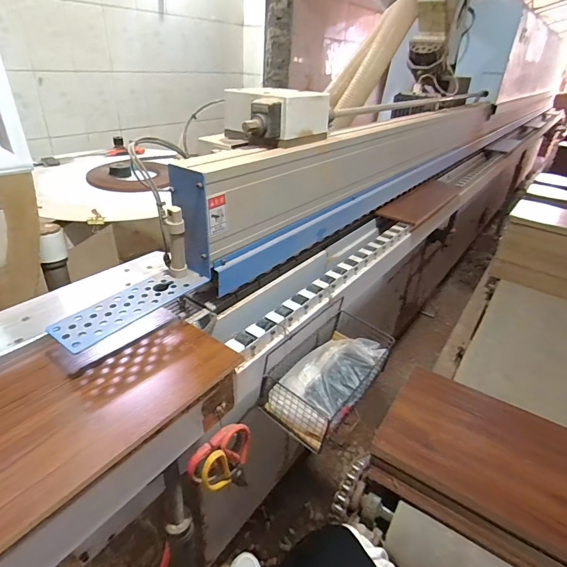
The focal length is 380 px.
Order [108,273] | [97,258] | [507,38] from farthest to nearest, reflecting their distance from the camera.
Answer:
[97,258]
[507,38]
[108,273]

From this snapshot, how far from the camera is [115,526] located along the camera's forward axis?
64.4 cm

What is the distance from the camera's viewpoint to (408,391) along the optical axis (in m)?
0.739

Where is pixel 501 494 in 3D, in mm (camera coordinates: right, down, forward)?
(321, 310, 570)

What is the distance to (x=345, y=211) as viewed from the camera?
966 millimetres

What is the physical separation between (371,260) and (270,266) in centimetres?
28.1

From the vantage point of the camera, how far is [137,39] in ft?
7.328

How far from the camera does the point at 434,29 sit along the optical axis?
1.469 metres

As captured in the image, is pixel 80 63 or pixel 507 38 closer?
pixel 507 38

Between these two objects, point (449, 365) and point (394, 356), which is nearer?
point (449, 365)

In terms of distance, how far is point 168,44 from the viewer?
2.371m

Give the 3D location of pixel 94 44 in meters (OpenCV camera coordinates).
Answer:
(-1.064, -1.349, 2.071)

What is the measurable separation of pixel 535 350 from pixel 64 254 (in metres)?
1.299

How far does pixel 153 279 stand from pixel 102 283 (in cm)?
13.1

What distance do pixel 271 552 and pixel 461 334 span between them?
0.932 meters

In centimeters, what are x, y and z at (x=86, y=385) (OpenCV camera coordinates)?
(-26.2, 13.6, 50.7)

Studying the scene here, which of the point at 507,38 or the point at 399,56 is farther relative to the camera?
the point at 399,56

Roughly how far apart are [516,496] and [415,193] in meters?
1.038

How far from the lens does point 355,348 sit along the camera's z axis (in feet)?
2.594

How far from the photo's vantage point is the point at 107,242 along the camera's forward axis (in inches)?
95.81

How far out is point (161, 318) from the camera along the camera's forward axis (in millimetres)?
628

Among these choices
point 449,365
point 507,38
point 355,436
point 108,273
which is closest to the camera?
point 108,273

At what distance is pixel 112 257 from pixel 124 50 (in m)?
1.270
